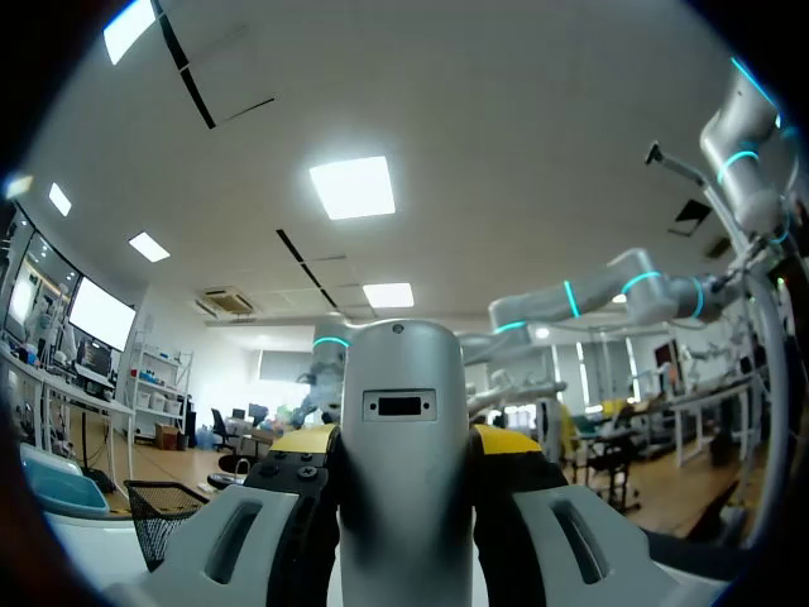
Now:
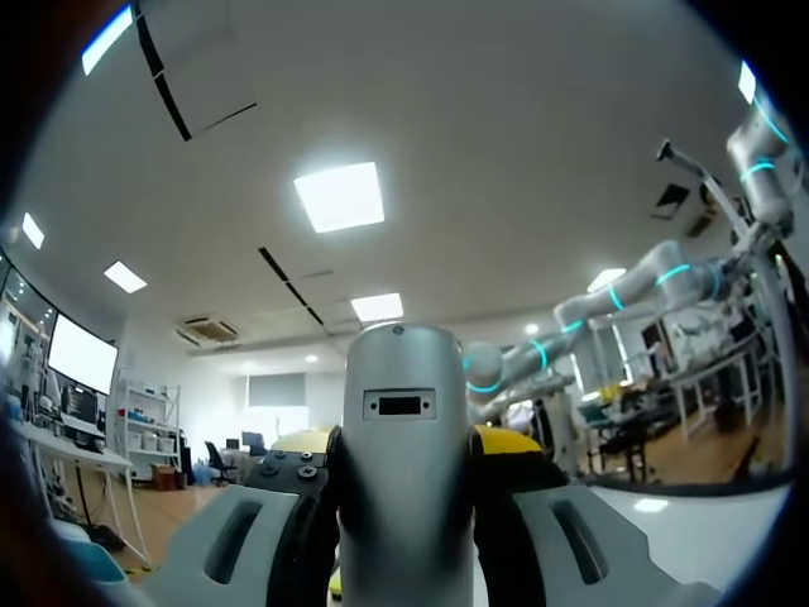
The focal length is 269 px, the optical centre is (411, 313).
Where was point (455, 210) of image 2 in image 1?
[465, 207]
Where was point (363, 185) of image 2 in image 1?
[374, 177]
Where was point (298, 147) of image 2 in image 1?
[314, 139]
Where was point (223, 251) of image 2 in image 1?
[243, 230]
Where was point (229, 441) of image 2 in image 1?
[235, 411]
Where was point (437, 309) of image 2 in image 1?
[448, 302]
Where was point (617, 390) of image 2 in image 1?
[619, 406]
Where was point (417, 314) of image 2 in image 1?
[427, 305]
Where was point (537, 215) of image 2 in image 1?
[549, 218]
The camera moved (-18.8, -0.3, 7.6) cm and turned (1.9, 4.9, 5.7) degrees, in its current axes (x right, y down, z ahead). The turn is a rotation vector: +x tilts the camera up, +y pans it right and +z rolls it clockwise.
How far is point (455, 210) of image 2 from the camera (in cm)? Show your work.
In image 1: (465, 207)
Lens distortion: small
Without the rotation = (465, 207) rotated by (-1.9, -4.9, -5.7) degrees = (431, 215)
Parallax in x = 431 − 455 = -24 px
Pixels from centre = 431 − 411 = 20 px
Depth = (focal length × move right − pixels from centre × move ahead) ÷ parallax = (269 × (-18.8) − 20 × 7.6) ÷ (-24) = (-5057.2 − 152) ÷ (-24) = -5209.2 ÷ (-24) = 217.0 cm
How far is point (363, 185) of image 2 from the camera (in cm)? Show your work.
In image 1: (374, 177)
Lens distortion: too large to triangulate
Depth by eye ≈ 173.7 cm
